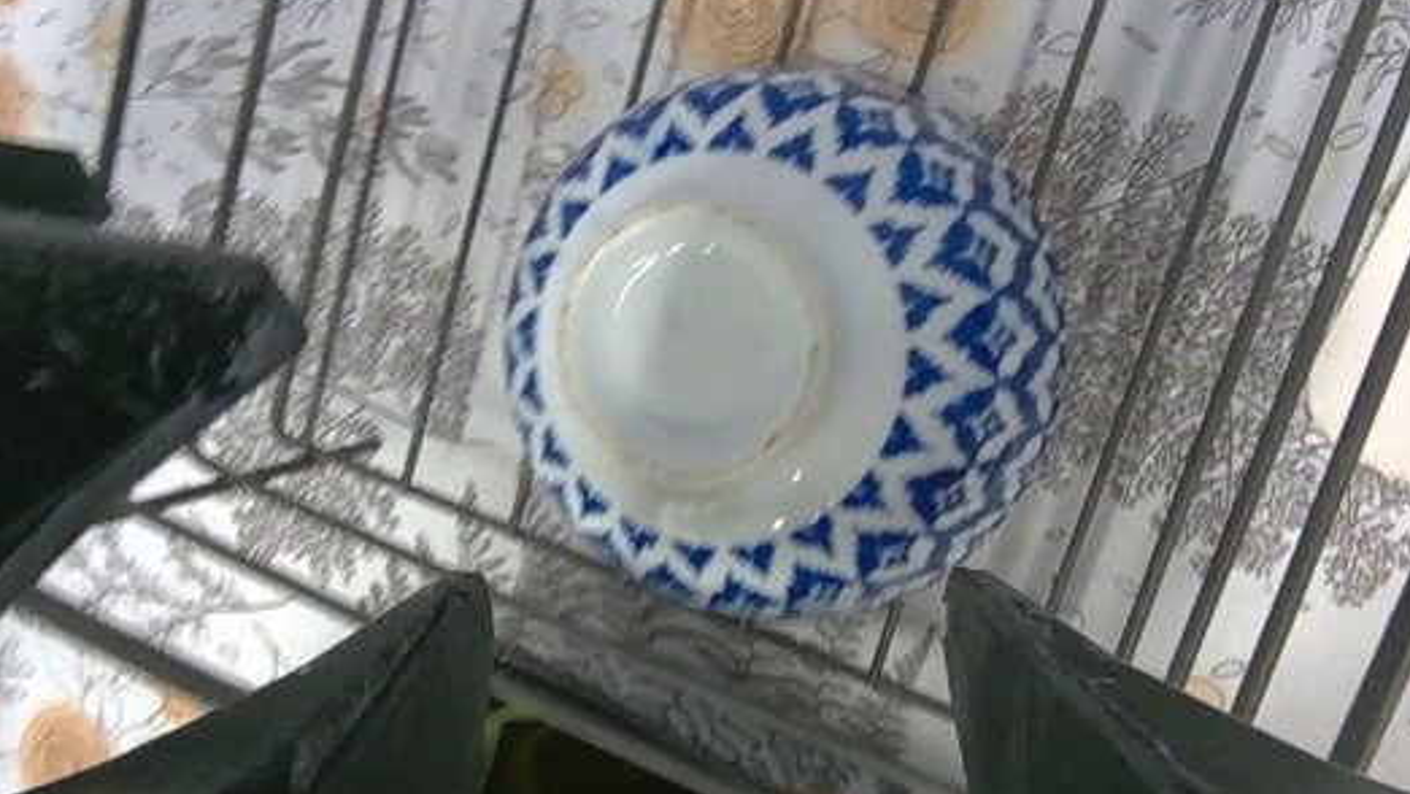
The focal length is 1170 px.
Width of the patterned bowl @ (x=784, y=309) please. Report lengths in inches.
I'd say 4.1 in.
Say the depth of the patterned bowl @ (x=784, y=309). Report lengths in inches.
The depth is 7.5 in.
